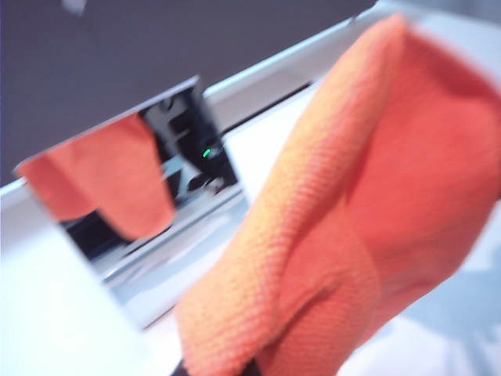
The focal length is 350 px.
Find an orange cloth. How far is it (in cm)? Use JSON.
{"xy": [105, 170], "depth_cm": 33.8}
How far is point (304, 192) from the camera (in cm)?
9.3
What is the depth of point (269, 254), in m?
0.088
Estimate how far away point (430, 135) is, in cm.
12.8
